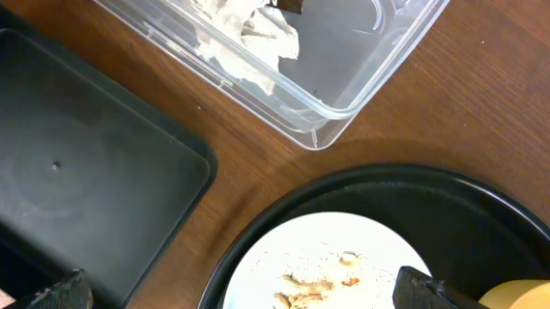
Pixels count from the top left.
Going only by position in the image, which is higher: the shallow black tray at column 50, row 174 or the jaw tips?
The shallow black tray at column 50, row 174
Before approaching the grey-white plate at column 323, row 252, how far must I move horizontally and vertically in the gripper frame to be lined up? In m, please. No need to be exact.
0.07m right; 0.11m down
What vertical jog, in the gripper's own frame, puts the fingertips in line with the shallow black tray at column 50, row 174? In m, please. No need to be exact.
0.05m down
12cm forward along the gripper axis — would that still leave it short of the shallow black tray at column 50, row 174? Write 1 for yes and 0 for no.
1
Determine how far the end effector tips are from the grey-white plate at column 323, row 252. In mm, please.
About 201mm
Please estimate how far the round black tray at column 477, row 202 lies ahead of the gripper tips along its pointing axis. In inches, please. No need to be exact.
About 7in
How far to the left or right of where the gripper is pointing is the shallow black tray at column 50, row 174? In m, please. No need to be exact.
0.18m left
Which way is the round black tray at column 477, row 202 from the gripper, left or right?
Right
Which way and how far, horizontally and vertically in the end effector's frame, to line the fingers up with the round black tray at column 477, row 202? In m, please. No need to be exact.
0.21m right; 0.08m down
